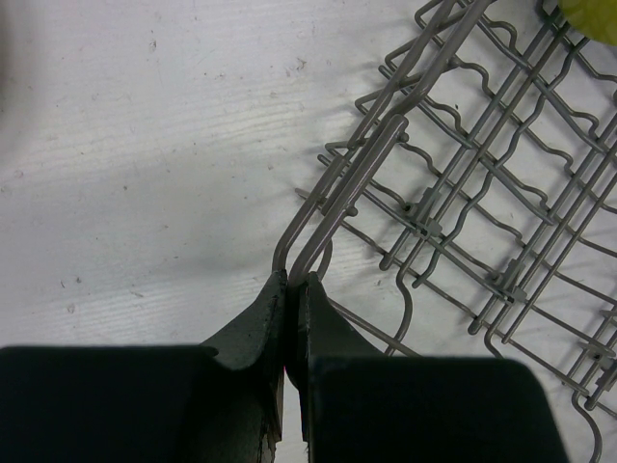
Input: Camera-to-surface at x=578, y=279 range?
A) 271 mm
B) 580 mm
Output: A)
Input: Quick one: depth of the surface at x=68, y=278?
A) 321 mm
B) 193 mm
Output: B)
Input: In this picture, how far from the camera is the surface at x=34, y=61?
A) 172 mm
B) 108 mm
Output: A)
